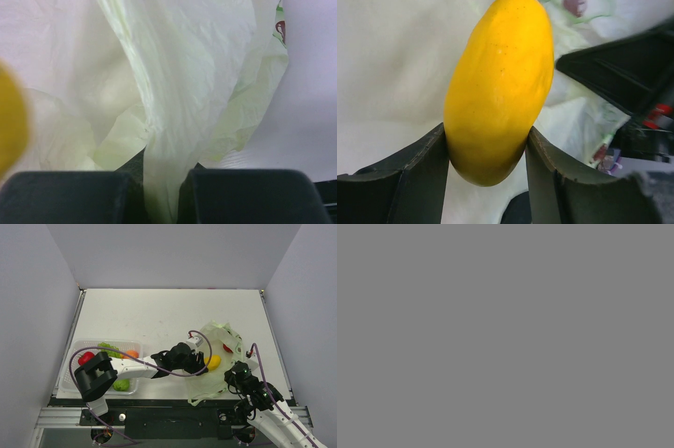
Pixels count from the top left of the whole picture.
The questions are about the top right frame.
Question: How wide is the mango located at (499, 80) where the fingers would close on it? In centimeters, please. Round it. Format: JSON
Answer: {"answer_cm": 5}

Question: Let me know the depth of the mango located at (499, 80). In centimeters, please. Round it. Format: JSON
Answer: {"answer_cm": 10}

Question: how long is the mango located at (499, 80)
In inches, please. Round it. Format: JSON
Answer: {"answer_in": 4}

